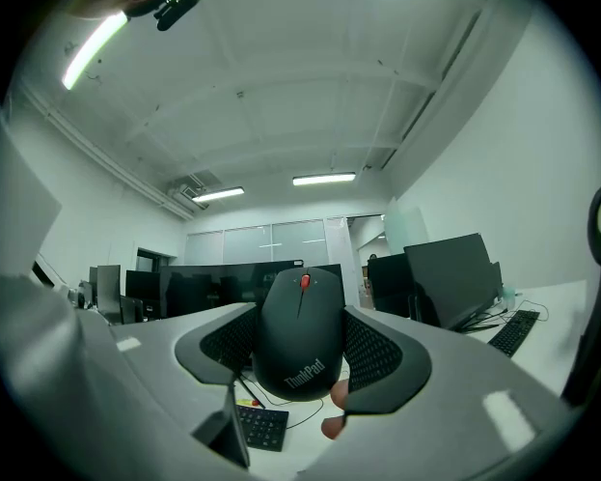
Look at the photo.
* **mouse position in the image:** (300, 331)
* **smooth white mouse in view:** No.
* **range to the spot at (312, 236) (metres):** 3.0
